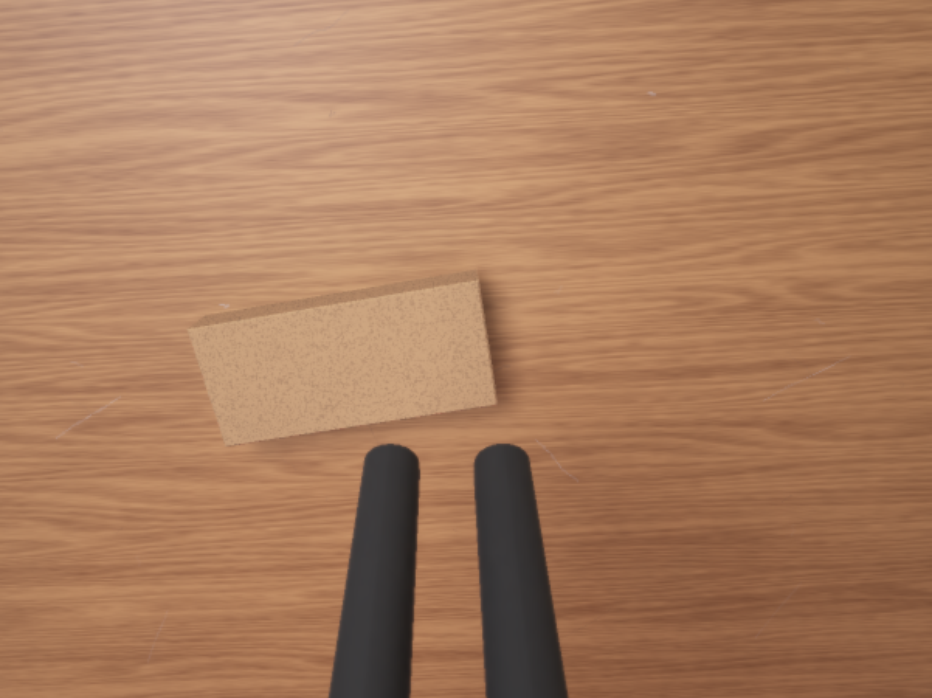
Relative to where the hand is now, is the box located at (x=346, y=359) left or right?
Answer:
Left, I think.
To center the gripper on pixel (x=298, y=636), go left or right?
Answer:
Going by the photo, left.
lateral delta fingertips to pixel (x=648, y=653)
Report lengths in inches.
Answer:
About 4 inches to the right, I think.
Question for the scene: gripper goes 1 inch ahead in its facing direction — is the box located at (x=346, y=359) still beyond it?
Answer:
Yep.
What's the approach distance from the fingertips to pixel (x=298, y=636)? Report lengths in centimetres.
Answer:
About 6 centimetres.
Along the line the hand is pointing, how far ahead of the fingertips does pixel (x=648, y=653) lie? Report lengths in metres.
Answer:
Approximately 0.06 metres.
